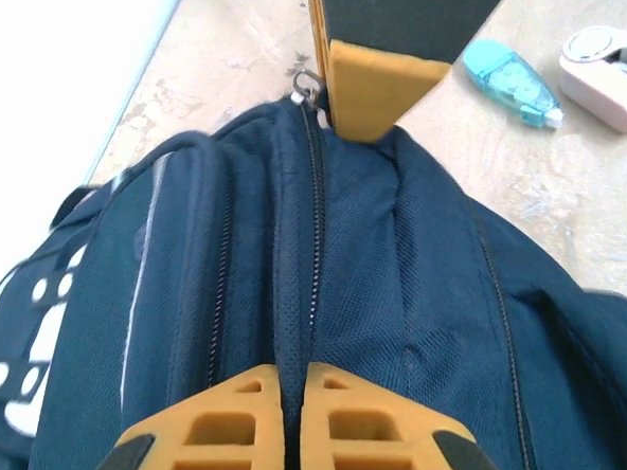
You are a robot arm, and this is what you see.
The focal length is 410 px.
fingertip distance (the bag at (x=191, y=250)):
4.5 cm
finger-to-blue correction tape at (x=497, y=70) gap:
27.3 cm
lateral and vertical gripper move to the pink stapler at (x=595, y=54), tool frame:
17.7 cm right and 6.1 cm up
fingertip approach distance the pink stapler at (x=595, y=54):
19.1 cm
